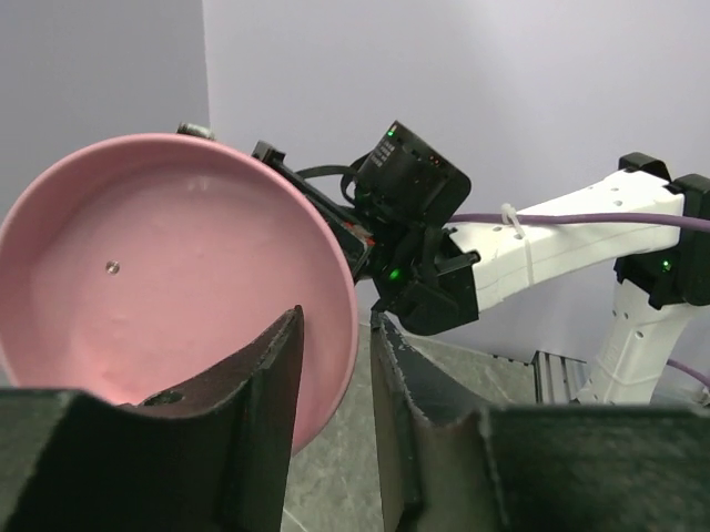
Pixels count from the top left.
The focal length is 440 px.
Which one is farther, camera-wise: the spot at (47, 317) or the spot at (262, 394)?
spot at (47, 317)
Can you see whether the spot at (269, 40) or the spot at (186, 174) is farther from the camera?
spot at (269, 40)
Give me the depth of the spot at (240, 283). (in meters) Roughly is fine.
0.15
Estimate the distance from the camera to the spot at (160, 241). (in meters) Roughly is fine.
0.15
